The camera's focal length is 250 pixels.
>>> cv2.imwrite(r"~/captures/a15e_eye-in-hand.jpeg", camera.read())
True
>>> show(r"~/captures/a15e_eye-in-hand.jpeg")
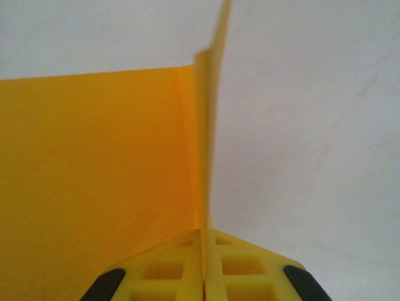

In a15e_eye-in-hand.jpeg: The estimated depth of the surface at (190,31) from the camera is 8.7 inches.
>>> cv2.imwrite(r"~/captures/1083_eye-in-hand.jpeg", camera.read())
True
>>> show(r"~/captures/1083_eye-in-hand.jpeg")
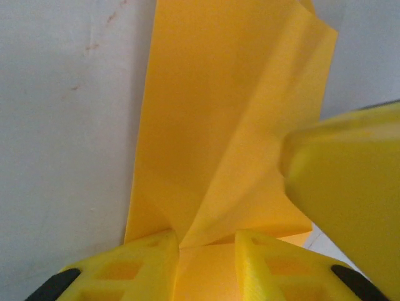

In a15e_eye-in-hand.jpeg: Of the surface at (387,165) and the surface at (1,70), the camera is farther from the surface at (1,70).
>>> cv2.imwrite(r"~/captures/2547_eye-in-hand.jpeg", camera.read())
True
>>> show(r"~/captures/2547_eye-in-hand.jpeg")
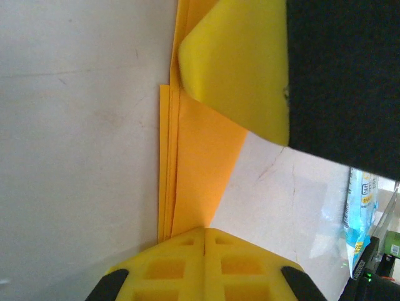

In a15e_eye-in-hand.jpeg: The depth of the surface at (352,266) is 7.9 inches.
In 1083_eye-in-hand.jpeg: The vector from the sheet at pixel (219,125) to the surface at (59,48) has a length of 2.2 inches.
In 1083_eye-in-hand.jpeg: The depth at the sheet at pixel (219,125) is 3.7 inches.
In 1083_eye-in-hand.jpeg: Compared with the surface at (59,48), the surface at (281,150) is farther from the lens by 2.1 inches.
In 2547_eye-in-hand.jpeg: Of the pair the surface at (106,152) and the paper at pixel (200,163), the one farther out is the paper at pixel (200,163).
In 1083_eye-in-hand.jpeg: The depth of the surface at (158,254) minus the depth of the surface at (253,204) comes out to -1.7 inches.
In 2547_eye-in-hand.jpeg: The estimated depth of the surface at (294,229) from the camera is 6.4 inches.
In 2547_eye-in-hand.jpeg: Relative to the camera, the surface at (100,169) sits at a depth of 2.5 inches.
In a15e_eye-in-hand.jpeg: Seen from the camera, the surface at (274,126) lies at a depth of 8.3 inches.
